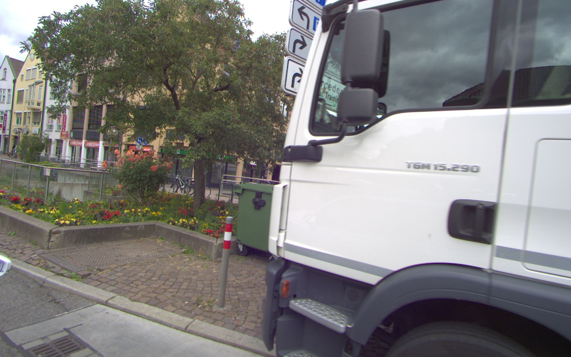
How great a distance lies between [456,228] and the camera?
1334 millimetres

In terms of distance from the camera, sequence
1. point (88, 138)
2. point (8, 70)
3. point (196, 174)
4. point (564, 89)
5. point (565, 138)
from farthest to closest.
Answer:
point (8, 70)
point (88, 138)
point (196, 174)
point (564, 89)
point (565, 138)

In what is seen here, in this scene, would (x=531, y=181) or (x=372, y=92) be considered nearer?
(x=531, y=181)

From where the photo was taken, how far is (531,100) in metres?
1.30

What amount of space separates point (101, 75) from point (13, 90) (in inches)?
2340

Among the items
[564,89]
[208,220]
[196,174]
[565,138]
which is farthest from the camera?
[196,174]

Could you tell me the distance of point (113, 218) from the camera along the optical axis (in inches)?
238

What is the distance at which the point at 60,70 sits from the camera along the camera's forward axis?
5852 millimetres

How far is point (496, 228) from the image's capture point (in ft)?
3.98

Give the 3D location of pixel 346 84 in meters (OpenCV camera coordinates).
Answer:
(0.30, -0.49, 1.48)

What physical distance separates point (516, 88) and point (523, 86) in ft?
0.08

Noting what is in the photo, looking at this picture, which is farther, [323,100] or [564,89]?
[323,100]

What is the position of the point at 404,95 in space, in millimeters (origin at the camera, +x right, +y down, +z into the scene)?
(622, -464, 1547)

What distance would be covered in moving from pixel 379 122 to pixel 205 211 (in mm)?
6878

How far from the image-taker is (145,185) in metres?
7.94

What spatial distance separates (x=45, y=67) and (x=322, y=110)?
6.79 m

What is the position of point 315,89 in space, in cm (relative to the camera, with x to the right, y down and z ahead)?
(18, -58, 183)

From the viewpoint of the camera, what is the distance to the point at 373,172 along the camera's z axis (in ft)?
4.98

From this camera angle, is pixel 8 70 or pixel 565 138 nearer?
pixel 565 138

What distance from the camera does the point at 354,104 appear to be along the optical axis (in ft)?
4.67

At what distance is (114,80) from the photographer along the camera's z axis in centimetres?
552

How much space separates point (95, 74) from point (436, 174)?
6.30m

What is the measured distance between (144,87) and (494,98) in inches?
234
